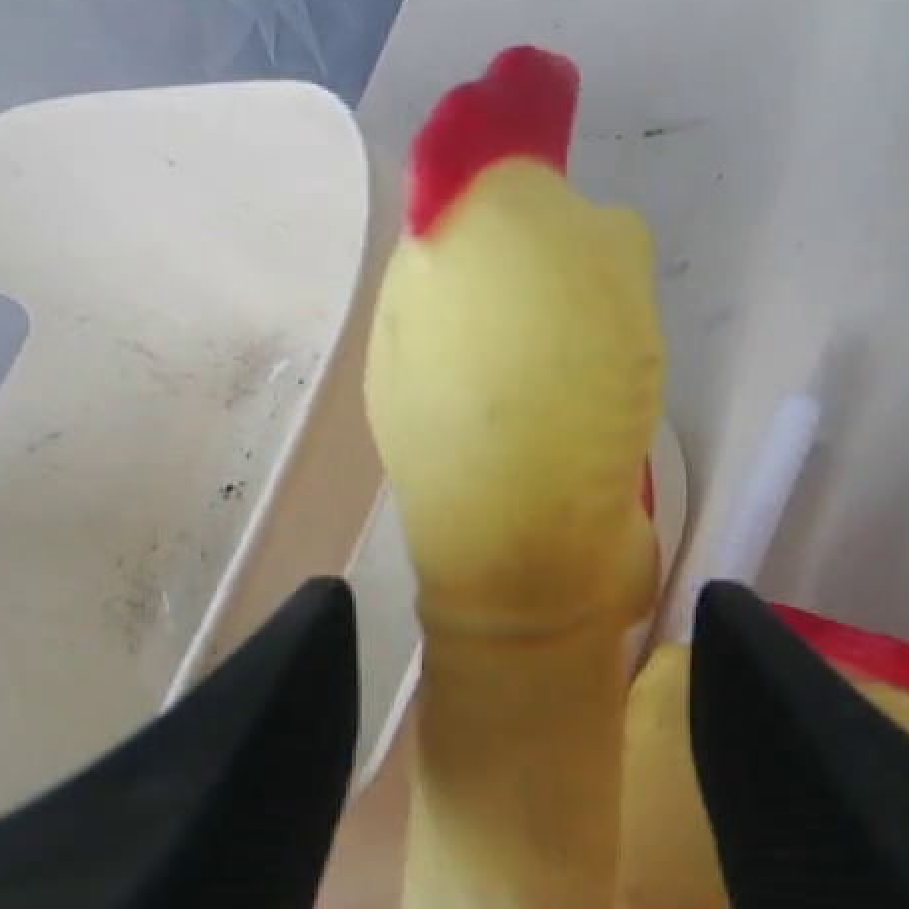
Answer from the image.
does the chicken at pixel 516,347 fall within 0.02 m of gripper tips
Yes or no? no
